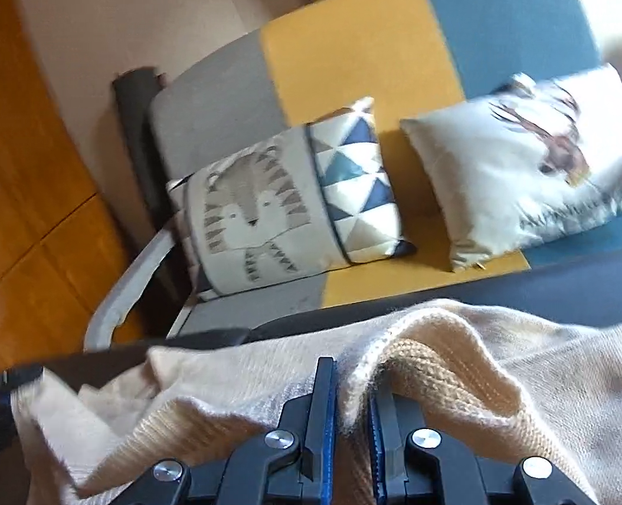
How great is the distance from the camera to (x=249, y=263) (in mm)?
765

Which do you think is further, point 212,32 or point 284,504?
point 212,32

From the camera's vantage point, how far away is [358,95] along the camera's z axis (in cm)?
70.3

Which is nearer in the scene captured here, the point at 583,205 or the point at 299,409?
the point at 299,409

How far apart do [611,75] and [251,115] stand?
80.3 centimetres

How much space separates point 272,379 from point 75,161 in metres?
1.377

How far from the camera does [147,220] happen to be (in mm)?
1323

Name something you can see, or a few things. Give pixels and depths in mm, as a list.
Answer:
- cream sweater (557, 388): 162 mm

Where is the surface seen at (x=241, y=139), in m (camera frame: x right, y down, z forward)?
(-0.165, -0.263, 0.811)

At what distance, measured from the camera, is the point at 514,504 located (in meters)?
0.054

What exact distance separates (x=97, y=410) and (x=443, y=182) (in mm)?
627

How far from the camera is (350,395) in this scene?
0.100 meters

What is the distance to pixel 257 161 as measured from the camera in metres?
0.739

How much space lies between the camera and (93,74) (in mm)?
1035

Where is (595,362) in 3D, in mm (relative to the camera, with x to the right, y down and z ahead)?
(166, 63, 157)

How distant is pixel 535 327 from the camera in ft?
0.666

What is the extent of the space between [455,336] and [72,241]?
4.484ft

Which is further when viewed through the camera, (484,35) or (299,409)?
(484,35)
